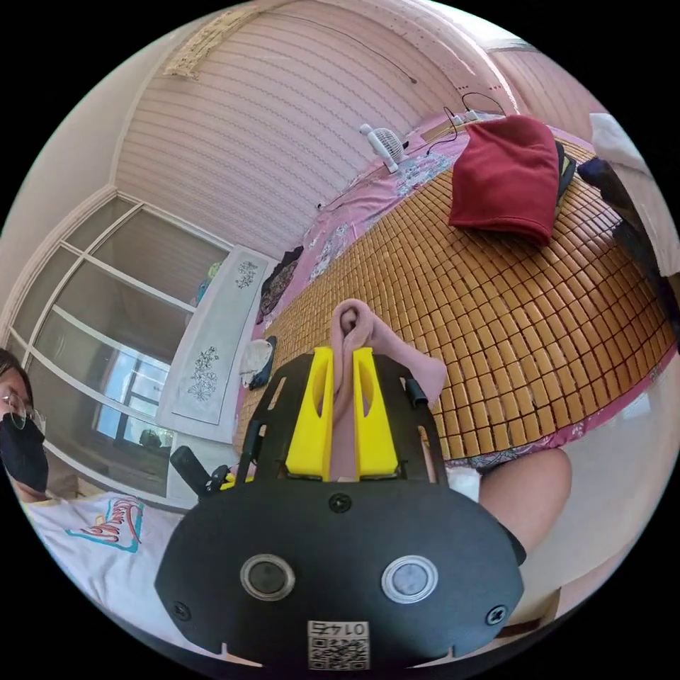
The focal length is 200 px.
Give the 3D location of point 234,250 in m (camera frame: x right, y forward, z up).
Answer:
(-1.219, 1.930, 1.097)

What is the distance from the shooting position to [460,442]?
0.919 ft

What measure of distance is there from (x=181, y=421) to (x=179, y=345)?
0.588m

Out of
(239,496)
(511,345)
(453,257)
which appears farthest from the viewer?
(453,257)

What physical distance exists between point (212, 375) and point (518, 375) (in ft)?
5.606

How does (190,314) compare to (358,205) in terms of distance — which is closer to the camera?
(358,205)

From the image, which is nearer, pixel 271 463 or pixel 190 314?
pixel 271 463

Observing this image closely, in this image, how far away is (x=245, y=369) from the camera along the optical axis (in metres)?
1.152

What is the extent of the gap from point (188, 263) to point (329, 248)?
171.4 cm

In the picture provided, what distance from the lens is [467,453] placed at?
0.264 meters

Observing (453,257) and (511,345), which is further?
(453,257)

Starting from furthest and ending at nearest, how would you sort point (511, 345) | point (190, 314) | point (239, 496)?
point (190, 314), point (511, 345), point (239, 496)

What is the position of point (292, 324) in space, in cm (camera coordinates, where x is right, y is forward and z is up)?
(-26.3, 103.3, 11.6)

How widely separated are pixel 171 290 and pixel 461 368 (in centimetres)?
228.3

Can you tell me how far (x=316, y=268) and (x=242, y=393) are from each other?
1001 millimetres

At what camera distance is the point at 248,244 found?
2.014 metres

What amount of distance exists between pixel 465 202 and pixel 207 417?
1.749 m

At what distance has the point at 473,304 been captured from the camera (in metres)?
0.344

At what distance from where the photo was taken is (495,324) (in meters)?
0.297

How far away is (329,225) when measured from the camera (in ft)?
4.252

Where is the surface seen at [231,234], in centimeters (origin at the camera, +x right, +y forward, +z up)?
(-127.3, 188.0, 128.7)

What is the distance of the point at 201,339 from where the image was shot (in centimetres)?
140.0

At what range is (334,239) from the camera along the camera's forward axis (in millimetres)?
1093
